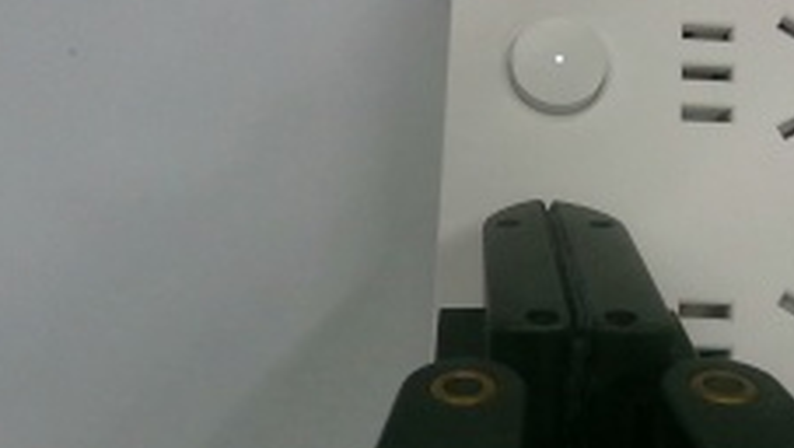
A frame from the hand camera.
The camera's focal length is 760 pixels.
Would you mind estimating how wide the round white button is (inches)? 0.6
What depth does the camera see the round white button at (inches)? 4.5
